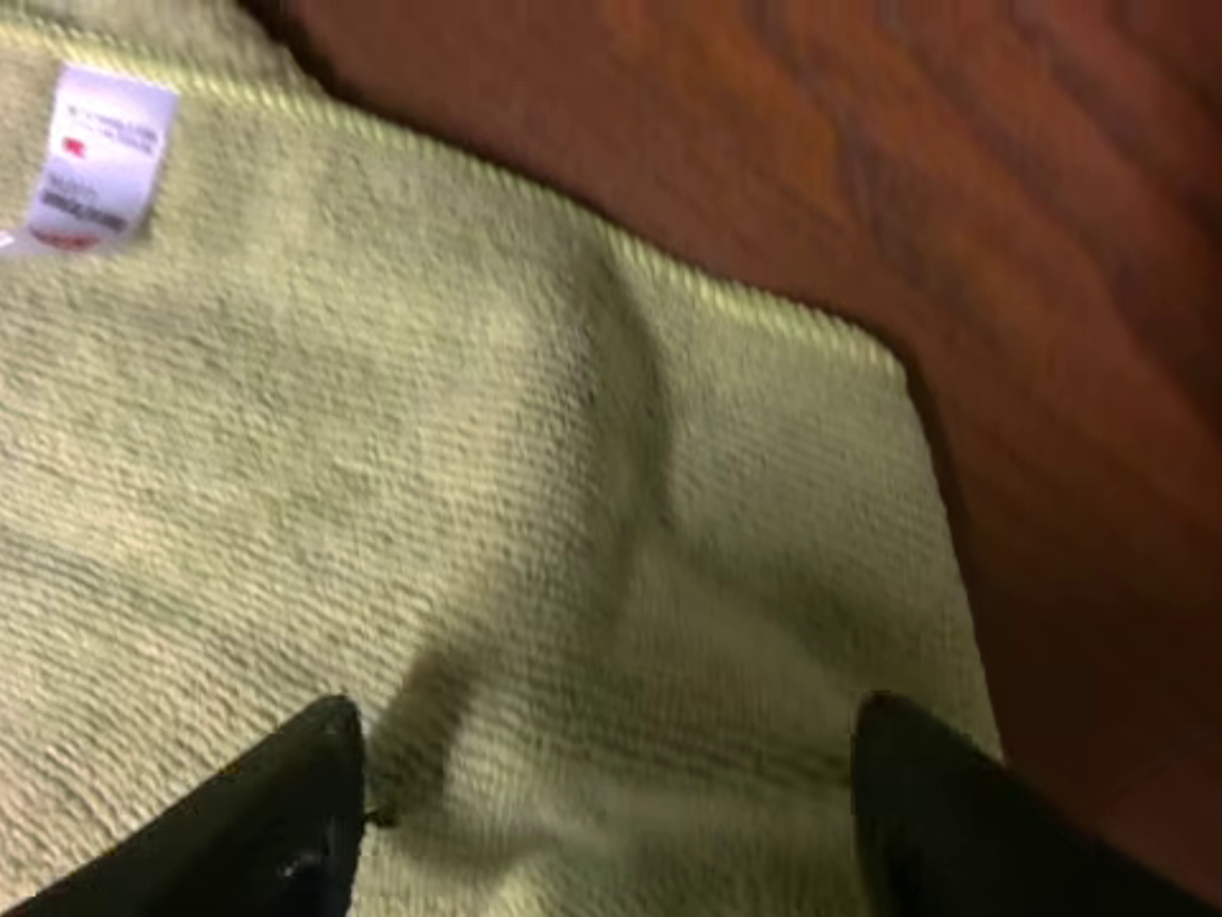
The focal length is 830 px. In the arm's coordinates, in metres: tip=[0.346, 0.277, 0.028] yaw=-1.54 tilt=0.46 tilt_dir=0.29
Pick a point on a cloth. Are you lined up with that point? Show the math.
Cloth: pixel (383, 447)
Where the gripper would land: (616, 705)
Offset right in the image ~ -0.037 m
Offset up in the image ~ 0.036 m
Image right, in the arm's axes = (cos(yaw), sin(yaw)) = (cos(-1.54), sin(-1.54)) = (0.031, -1.000)
Image up, in the arm's axes = (-sin(yaw), cos(yaw)) = (1.000, 0.031)
Move = offset right * image right + offset up * image up = -0.037 * (0.031, -1.000) + 0.036 * (1.000, 0.031) = (0.035, 0.038) m
Target = tip + move = (0.346, 0.277) + (0.035, 0.038) = (0.381, 0.315) m
Distance to move = sqrt(0.035**2 + 0.038**2) = 0.052 m
Lined up (within 0.02 m)? 0.052 >= 0.02, so no
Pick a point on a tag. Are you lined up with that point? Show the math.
Tag: pixel (110, 110)
Where the gripper would land: (616, 705)
Offset right in the image ~ -0.082 m
Offset up in the image ~ 0.091 m
Image right, in the arm's axes = (cos(yaw), sin(yaw)) = (cos(-1.54), sin(-1.54)) = (0.031, -1.000)
Image up, in the arm's axes = (-sin(yaw), cos(yaw)) = (1.000, 0.031)
Move = offset right * image right + offset up * image up = -0.082 * (0.031, -1.000) + 0.091 * (1.000, 0.031) = (0.088, 0.085) m
Target = tip + move = (0.346, 0.277) + (0.088, 0.085) = (0.434, 0.362) m
Distance to move = sqrt(0.088**2 + 0.085**2) = 0.122 m
Lined up (within 0.02 m)? 0.122 >= 0.02, so no
